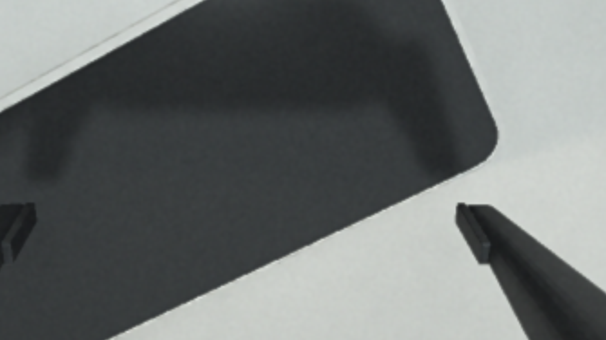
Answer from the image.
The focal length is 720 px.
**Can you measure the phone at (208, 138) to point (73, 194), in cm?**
3.6

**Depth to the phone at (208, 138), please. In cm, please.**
16.5

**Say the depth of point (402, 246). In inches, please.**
7.5

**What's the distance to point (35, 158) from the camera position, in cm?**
16.4

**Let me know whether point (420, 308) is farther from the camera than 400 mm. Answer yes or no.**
no

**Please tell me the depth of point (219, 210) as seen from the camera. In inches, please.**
6.8

